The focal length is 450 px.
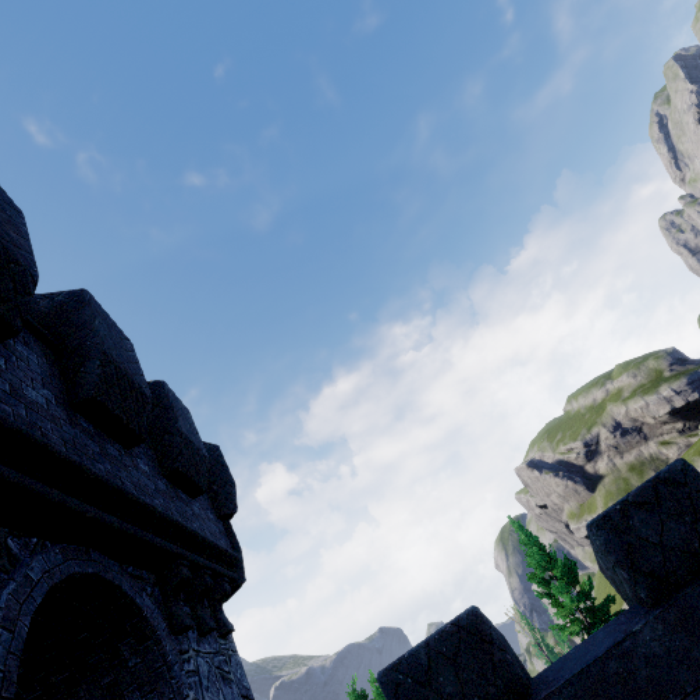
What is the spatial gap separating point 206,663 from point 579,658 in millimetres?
5033

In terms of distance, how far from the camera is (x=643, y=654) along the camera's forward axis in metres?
4.20

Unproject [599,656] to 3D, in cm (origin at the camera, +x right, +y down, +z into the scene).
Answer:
(240, 295, 429)

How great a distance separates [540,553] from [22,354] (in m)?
34.8

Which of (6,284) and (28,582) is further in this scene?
(6,284)

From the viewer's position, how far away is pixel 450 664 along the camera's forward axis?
4779 millimetres

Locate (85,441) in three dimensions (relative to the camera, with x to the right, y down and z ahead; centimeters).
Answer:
(-292, 102, 497)

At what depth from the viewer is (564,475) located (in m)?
78.8

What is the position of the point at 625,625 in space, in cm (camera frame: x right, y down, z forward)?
(284, 284, 458)

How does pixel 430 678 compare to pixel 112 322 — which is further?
pixel 112 322

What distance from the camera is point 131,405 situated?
5.91 metres

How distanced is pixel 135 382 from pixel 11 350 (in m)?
1.84

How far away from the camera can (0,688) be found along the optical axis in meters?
2.95

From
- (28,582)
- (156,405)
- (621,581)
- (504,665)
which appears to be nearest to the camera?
(28,582)

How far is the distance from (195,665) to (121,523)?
266 cm

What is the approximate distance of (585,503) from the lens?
7784 cm

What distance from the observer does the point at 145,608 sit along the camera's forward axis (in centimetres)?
535

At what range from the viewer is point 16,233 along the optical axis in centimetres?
442

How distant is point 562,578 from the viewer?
101ft

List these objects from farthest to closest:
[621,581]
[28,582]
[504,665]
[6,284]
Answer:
[621,581], [504,665], [6,284], [28,582]

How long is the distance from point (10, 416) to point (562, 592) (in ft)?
114

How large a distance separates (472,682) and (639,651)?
165 centimetres

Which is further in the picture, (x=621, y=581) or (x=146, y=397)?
(x=146, y=397)
